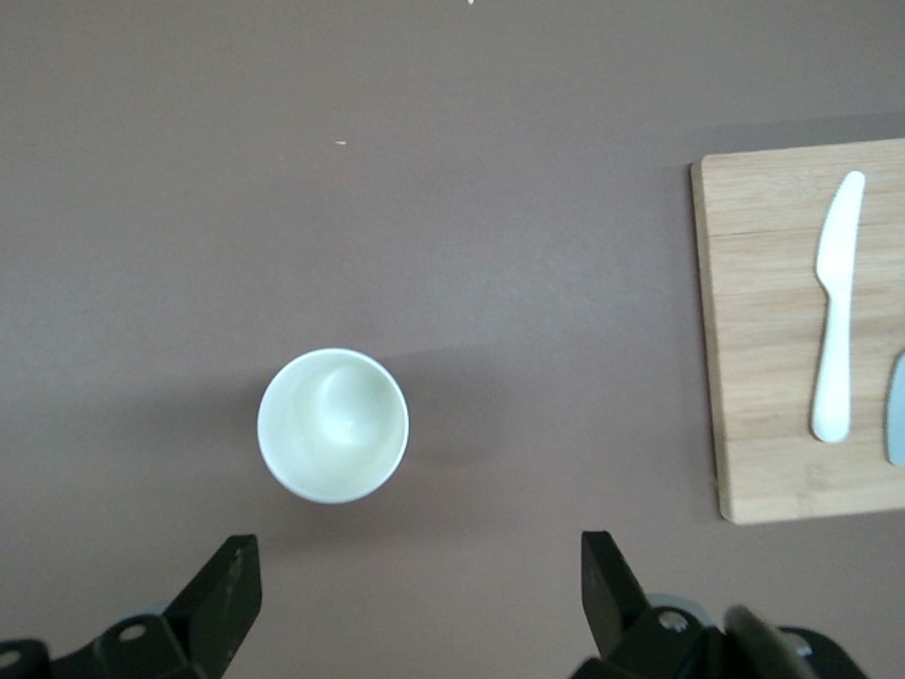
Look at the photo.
- From the wrist camera's view, which side of the cup faces toward the gripper: right or left?
- right
- Turning the picture 90 degrees anticlockwise into portrait, which half would hold the wooden cutting board @ (x=761, y=201), the bottom or top?
- top
